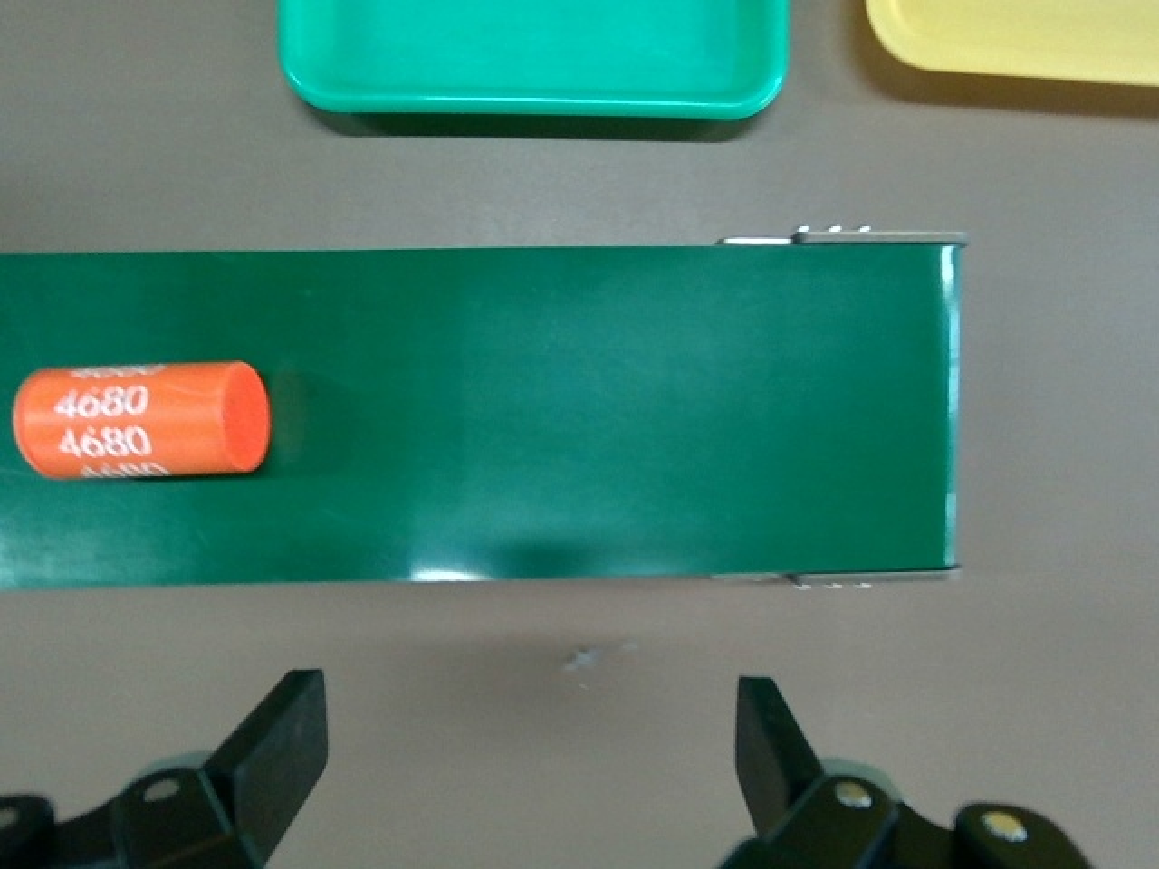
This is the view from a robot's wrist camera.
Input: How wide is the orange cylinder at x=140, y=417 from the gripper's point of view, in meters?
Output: 0.043 m
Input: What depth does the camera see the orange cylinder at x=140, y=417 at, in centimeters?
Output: 26.4 cm
